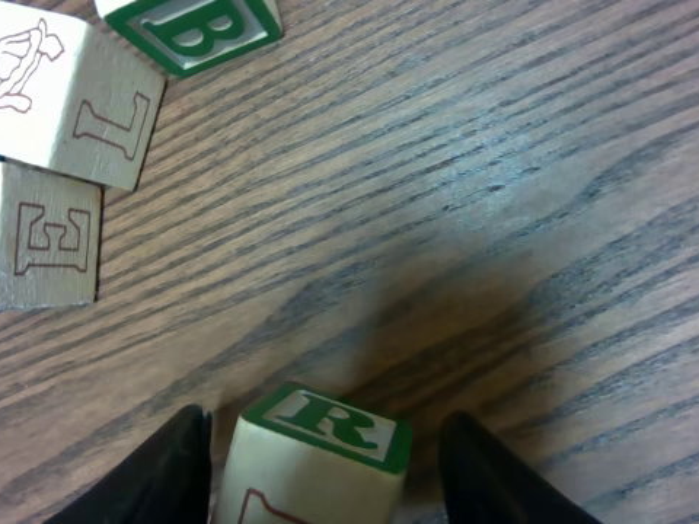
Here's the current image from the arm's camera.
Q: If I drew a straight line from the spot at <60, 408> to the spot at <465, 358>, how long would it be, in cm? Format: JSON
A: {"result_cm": 10.3}
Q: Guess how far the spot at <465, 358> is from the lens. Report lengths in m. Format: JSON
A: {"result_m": 0.102}
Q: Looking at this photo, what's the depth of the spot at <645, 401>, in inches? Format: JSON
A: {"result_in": 3.8}
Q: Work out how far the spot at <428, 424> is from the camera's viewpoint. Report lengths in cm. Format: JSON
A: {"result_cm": 10.3}
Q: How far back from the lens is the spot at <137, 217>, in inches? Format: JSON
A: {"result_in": 4.7}
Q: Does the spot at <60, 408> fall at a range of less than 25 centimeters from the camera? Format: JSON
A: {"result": true}
